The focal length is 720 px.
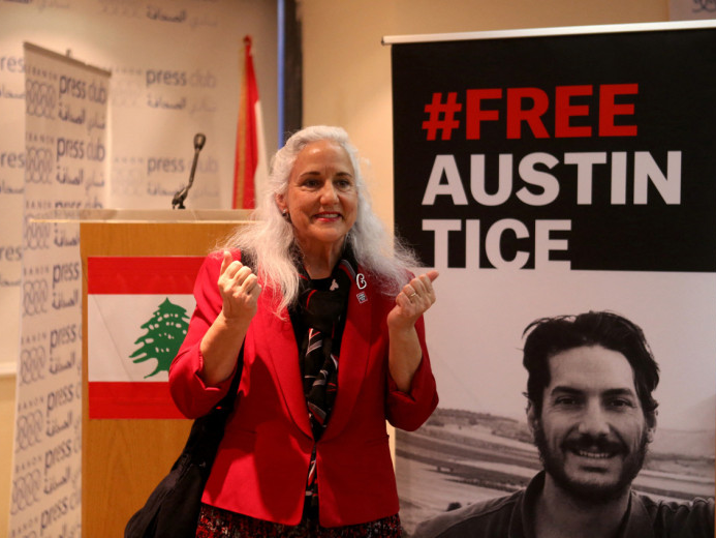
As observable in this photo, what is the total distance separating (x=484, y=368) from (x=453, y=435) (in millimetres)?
239

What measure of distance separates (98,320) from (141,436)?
0.38 m

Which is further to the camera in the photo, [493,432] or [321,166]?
[493,432]

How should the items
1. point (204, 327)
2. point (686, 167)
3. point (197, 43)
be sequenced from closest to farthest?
point (204, 327) < point (686, 167) < point (197, 43)

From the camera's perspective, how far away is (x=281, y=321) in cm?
158

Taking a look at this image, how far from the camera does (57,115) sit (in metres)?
3.01

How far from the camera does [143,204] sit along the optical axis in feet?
13.2

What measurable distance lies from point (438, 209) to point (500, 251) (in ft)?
0.76

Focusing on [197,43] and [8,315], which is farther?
[197,43]

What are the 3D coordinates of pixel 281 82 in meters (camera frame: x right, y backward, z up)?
(-0.46, -4.36, 1.13)

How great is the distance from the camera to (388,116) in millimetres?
3838

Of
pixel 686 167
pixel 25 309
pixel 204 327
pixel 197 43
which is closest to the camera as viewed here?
pixel 204 327

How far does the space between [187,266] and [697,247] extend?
1.53 meters

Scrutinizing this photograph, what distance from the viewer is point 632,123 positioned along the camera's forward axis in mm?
2129

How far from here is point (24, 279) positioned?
279 cm

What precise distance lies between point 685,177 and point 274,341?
1.35 meters

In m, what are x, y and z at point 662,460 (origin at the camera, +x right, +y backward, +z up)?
(0.92, -2.16, -0.58)

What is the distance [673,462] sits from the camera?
7.08 feet

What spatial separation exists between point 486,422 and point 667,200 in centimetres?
87

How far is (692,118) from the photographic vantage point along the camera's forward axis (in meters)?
2.11

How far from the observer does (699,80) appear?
2.12 m

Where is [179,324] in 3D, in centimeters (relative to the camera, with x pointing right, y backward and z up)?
(-54, -219, -17)

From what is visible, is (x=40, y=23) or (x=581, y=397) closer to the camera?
(x=581, y=397)
